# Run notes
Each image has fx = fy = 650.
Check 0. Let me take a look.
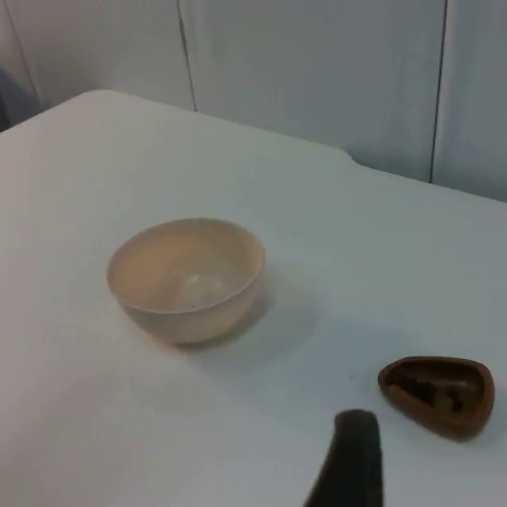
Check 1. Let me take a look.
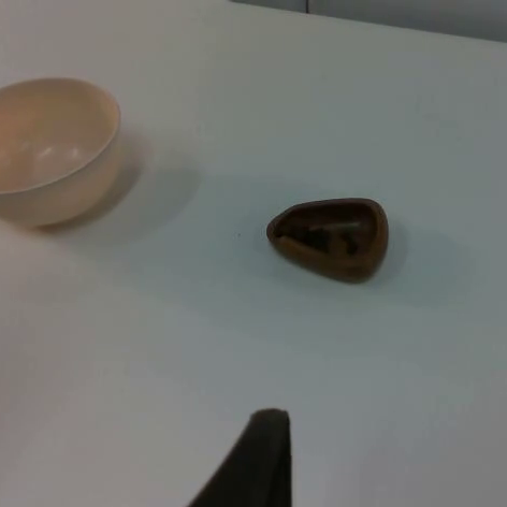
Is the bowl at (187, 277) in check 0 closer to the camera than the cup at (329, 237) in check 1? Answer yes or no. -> No
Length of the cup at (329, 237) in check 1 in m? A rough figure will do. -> 0.09
